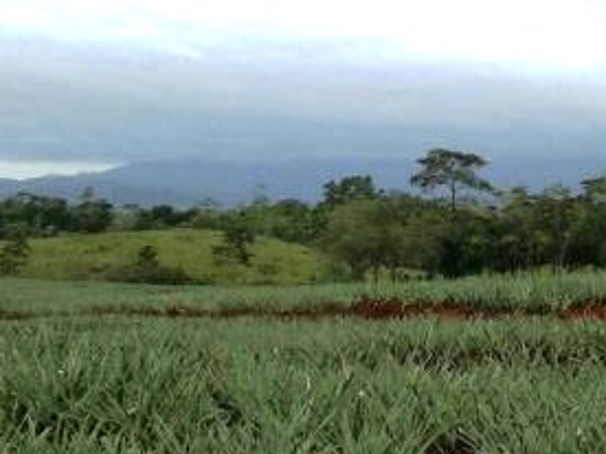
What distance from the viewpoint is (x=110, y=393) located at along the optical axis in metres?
5.86

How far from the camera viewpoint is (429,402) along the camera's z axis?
536cm

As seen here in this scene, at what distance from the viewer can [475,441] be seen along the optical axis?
15.6 ft

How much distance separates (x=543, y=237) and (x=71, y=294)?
3050cm

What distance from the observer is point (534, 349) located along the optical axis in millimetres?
8766

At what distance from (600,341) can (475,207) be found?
230 feet

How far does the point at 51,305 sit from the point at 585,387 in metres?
24.6

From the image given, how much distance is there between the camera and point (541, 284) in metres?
18.9

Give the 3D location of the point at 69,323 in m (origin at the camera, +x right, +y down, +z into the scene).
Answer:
(-2.95, 1.26, 17.14)

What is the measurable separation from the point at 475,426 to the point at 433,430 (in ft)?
0.53

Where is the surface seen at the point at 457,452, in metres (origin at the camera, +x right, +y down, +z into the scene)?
(0.59, 0.86, 4.88)

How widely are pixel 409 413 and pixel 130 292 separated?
37801mm

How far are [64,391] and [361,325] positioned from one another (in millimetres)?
6682

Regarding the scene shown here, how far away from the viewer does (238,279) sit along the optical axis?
7469 centimetres

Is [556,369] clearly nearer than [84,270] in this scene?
Yes

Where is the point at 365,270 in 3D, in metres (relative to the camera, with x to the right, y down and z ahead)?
(3.36, 2.33, 68.53)

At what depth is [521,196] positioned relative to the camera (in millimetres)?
70643

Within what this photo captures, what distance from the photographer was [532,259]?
209ft

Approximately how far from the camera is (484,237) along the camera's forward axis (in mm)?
68583
